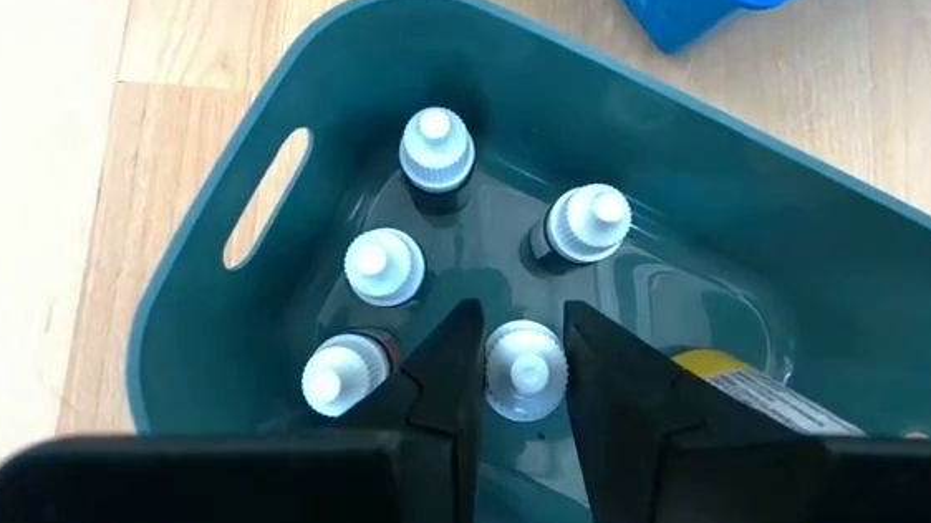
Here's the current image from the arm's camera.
### if the fingers only open to 40 millimeters, is the small white-capped bottle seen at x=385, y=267 narrow enough for them? Return a boolean.
true

### Horizontally in the image, is the small white-capped bottle on the left or the right of the teal bin seen at x=779, y=267?
left

